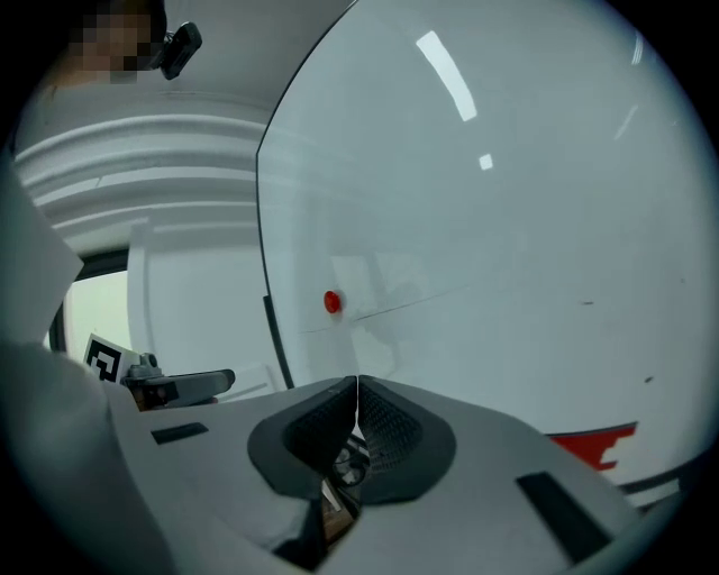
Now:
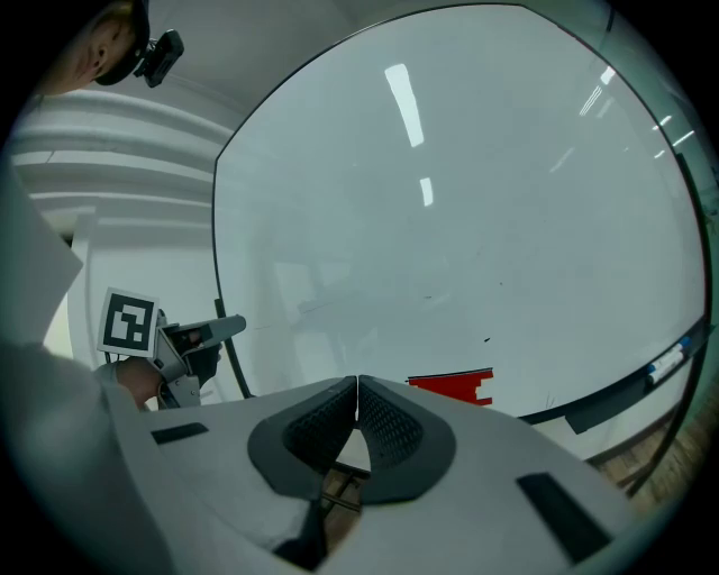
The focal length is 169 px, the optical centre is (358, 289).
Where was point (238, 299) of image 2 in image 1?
[288, 297]
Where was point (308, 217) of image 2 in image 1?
[362, 183]
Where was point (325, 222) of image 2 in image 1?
[389, 184]
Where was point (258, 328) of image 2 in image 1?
[311, 331]
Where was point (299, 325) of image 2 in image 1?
[358, 334]
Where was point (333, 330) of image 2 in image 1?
[407, 348]
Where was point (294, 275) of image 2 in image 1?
[350, 267]
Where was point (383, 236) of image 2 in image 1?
[495, 189]
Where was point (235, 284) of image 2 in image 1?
[284, 282]
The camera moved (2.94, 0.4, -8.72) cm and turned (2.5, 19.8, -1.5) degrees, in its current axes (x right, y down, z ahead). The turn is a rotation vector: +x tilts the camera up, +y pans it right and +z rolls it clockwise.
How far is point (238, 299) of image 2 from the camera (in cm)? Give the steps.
Same point in image 1: (288, 297)
Lens distortion: too large to triangulate
Depth by eye ≈ 38.5 cm
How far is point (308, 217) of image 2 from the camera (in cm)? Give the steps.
Same point in image 1: (362, 183)
Lens distortion: too large to triangulate
Depth by eye ≈ 25.8 cm
